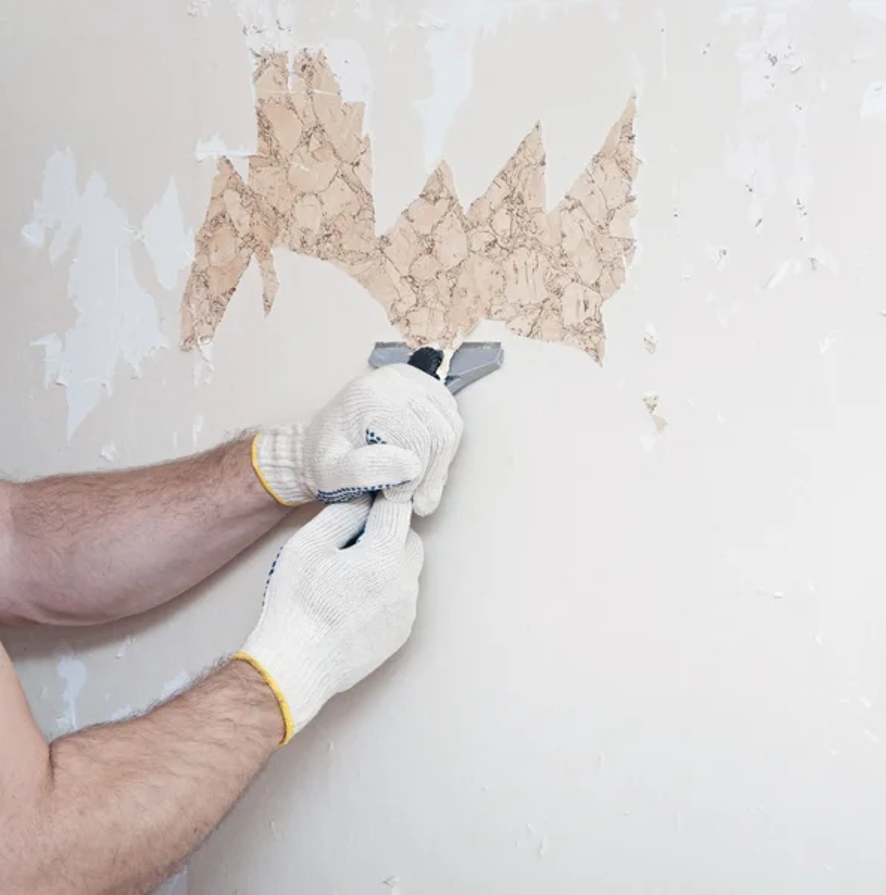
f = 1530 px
What depth would a depth sensor at the camera report for the ribbed glove cuff at 281,463?
about 1.29 m
In this photo, does the white knit glove at 336,606 lie less than 3 m from the point the shot was taken from? Return a boolean.
true
From where this photo was taken, how far away is the surface at 610,325?
about 1.21 m
